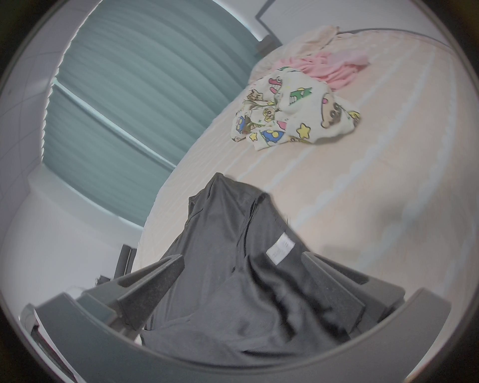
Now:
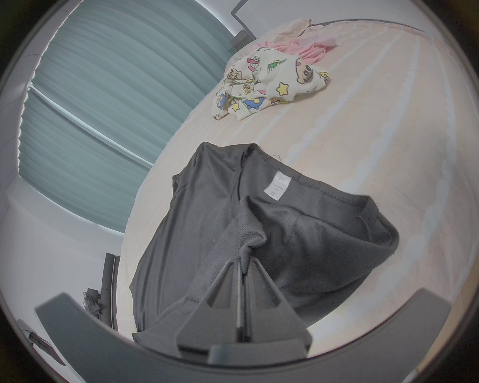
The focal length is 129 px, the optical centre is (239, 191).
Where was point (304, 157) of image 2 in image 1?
[312, 226]
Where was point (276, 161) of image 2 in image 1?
[283, 222]
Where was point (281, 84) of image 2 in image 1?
[302, 125]
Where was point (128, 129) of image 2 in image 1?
[152, 131]
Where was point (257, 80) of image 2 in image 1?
[278, 108]
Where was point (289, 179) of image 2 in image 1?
[292, 245]
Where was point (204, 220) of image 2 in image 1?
[212, 255]
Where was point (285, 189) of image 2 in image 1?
[285, 255]
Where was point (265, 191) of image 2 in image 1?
[267, 251]
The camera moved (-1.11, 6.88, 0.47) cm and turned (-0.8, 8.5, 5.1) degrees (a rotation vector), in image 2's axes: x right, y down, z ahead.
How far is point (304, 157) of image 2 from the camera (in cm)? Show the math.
Match in image 1: (312, 226)
Lens distortion: too large to triangulate
Depth ≈ 13.7 cm
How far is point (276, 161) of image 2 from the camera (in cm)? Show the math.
Match in image 1: (283, 222)
Lens distortion: small
Corrected for the turn = (283, 222) rotated by (0.8, -8.5, -5.1) degrees = (265, 216)
Shift in y = 216 - 161 = 55 px
Pixels from centre = 216 - 191 = 25 px
Depth = (focal length * move down - pixels from centre * move ahead) / shift = (129 * 6.88 - 25 * 0.47) / 55 = (887.52 - 11.75) / 55 = 875.77 / 55 = 15.9 cm
